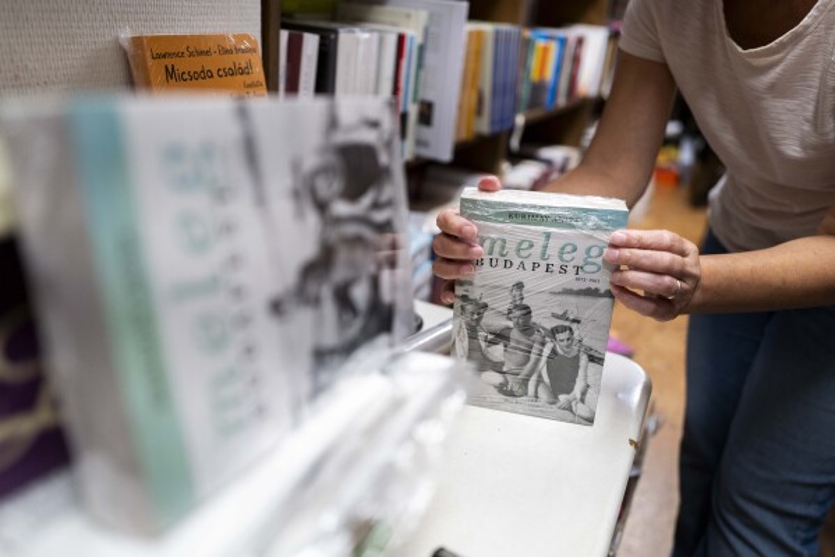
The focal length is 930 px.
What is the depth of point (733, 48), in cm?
106.1
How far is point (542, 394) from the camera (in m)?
0.946
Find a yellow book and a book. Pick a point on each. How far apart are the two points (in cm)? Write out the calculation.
Yellow book: at (197, 63), depth ≈ 93.8 cm
Book: at (537, 300), depth ≈ 90.2 cm
Gap across the image ≈ 41.4 cm
Depth gap = 93.8 - 90.2 = 3.6 cm
Straight-line distance = √(gap across the image² + depth gap²) = √(41.4² + 3.6²) = 41.6 cm
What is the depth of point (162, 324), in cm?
57.0
